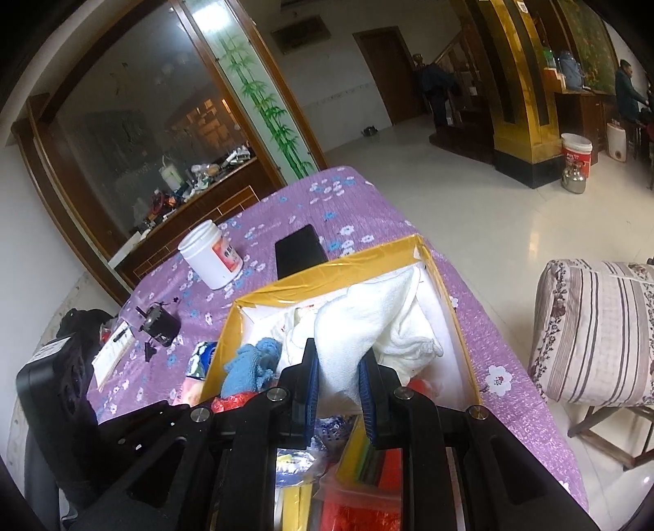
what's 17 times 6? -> 17 times 6 is 102.
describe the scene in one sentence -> A black two-jaw gripper reaches toward a yellow-edged box holding a white cloth and other items on a covered table in a tiled indoor room.
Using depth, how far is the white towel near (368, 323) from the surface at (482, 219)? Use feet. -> The surface at (482, 219) lies at a distance from the white towel near (368, 323) of about 5.4ft.
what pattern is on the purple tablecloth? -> Floral print
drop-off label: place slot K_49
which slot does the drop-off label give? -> The label gives slot K_49.
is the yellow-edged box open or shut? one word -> Open
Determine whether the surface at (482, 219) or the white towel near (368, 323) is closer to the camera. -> Measured from the camera, the closer of the surface at (482, 219) and the white towel near (368, 323) is the white towel near (368, 323).
